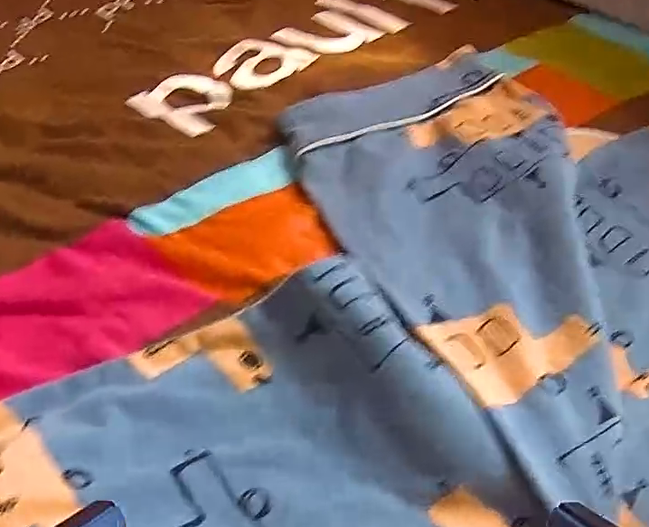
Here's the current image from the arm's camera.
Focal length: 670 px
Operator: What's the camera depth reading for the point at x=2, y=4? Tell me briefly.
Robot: Roughly 528 mm from the viewpoint.
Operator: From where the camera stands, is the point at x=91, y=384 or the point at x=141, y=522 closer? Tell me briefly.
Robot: Looks like the point at x=141, y=522.
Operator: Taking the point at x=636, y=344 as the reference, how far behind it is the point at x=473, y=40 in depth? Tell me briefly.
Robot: Around 160 mm deeper.
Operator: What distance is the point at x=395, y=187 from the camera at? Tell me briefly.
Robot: Maybe 326 mm.
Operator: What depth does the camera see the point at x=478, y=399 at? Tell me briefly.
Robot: Roughly 228 mm from the viewpoint.
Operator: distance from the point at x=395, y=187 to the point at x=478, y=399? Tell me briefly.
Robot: roughly 132 mm
